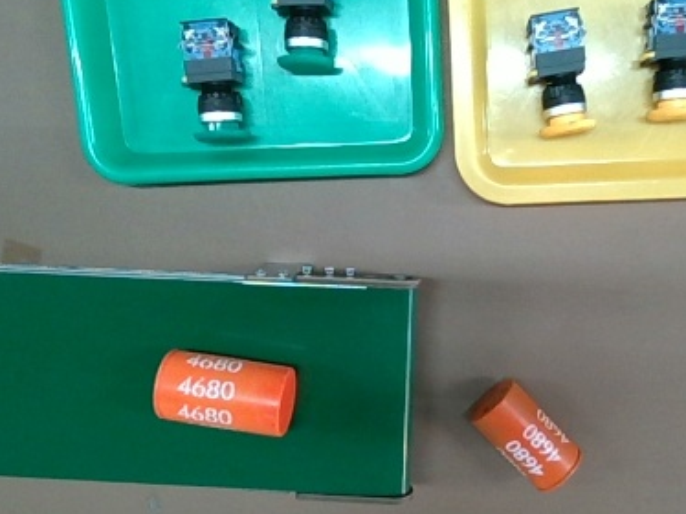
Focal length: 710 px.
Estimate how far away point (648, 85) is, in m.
0.495
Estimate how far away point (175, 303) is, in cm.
47.0
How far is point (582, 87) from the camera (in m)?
0.496
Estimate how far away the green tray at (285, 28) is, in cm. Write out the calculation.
Real span ≈ 25.0 cm
Edge pixels: (68, 36), (436, 23)
Span in pixels = √((436 − 68)² + (36 − 23)²) = 368 px
Depth = focal length × real span / span in pixels = 710 × 25.0 / 368 = 48.2 cm
